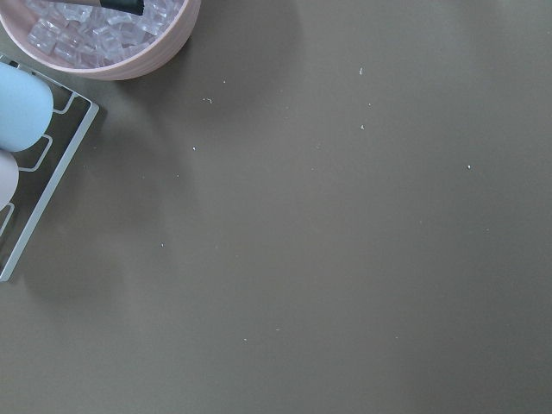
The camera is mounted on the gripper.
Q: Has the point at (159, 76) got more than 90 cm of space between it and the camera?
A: No
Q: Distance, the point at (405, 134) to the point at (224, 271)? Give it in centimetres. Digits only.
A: 23.7
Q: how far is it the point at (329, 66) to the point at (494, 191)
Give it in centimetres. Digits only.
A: 21.3
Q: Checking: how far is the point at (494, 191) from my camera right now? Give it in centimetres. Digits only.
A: 40.3
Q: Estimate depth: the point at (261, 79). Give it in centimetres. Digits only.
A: 43.5
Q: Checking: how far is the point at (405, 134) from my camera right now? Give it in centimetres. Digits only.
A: 41.6
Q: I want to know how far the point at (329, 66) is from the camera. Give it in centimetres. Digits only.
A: 42.8
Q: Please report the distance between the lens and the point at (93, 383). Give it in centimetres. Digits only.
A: 43.5
